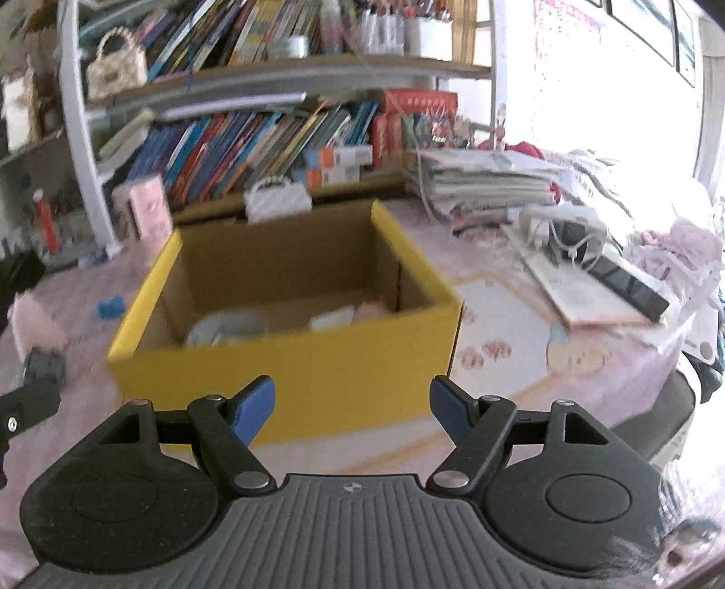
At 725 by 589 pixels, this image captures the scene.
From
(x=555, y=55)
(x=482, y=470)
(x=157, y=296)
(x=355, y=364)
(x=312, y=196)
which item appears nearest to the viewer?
(x=482, y=470)

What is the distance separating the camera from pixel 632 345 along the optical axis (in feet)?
1.027

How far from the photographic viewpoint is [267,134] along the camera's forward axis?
64.9 centimetres

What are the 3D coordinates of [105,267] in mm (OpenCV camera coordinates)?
(-480, -65, 535)

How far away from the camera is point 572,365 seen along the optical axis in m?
0.303

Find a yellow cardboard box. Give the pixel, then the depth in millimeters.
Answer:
[290, 362], 200 millimeters

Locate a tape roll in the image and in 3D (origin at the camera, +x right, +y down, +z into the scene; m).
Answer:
[224, 326], at (-0.136, 0.028, 0.347)

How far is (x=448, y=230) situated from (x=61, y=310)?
705mm

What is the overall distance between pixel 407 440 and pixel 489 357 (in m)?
0.130

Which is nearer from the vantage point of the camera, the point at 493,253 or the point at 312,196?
the point at 493,253

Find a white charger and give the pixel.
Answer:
[333,316]

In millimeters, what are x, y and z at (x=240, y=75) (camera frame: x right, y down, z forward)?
(-226, -462, 557)

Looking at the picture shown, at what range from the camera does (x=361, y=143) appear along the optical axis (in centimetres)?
71.8

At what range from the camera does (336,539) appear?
1.65 inches

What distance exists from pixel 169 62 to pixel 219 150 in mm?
235

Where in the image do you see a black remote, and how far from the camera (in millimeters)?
(628, 283), 391 millimeters

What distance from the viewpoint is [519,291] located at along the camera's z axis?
1.371 feet

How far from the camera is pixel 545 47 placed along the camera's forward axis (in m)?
0.853

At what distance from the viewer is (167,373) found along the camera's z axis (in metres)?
0.187

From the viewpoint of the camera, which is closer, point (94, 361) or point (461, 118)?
point (94, 361)

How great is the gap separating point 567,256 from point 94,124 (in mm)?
960
